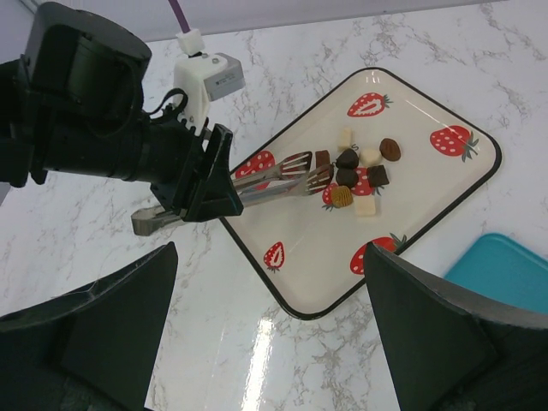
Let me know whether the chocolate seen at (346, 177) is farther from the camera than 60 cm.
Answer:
no
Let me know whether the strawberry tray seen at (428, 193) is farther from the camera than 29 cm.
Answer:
yes
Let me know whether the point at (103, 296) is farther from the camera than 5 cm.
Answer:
yes
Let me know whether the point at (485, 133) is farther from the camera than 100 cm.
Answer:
no
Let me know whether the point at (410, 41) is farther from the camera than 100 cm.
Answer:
no
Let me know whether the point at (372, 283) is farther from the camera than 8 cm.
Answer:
yes
